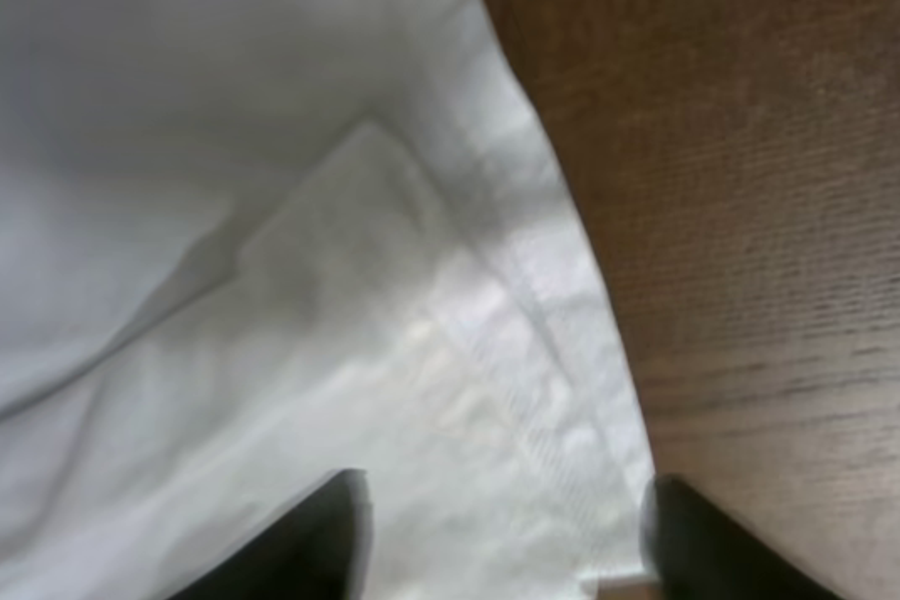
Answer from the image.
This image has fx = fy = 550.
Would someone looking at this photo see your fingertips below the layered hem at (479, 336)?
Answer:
yes
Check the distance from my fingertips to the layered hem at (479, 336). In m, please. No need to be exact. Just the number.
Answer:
0.07
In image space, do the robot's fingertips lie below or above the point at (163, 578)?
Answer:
above
